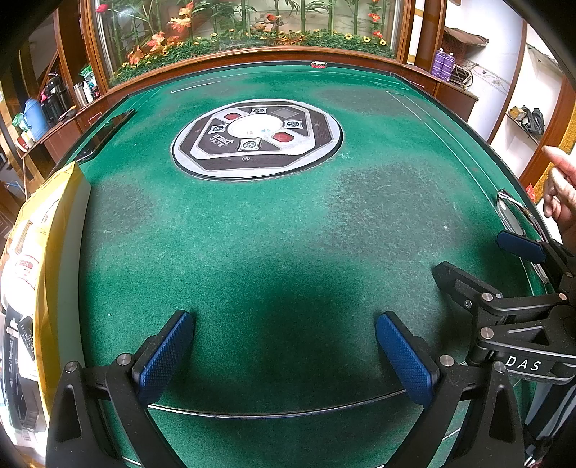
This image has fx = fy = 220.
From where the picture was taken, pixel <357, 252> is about 14 centimeters away.
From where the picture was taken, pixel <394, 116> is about 26 centimeters away.
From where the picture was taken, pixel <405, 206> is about 16 centimeters away.
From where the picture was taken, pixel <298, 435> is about 8 centimeters away.
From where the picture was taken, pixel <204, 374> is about 10 centimeters away.
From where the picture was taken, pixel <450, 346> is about 10 centimeters away.
